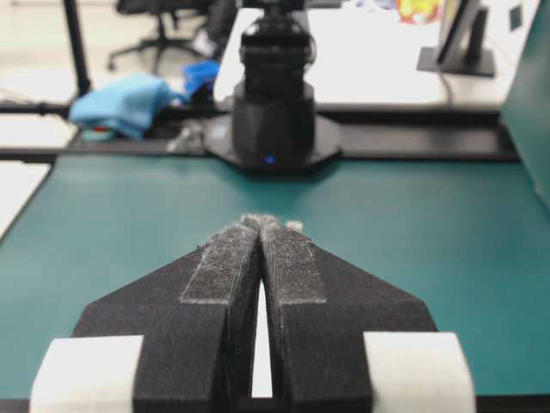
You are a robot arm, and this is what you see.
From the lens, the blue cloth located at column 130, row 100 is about 0.808 m away.
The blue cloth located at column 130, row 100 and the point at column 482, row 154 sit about 0.511 m from each other.
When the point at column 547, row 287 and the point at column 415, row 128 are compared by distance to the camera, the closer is the point at column 547, row 287.
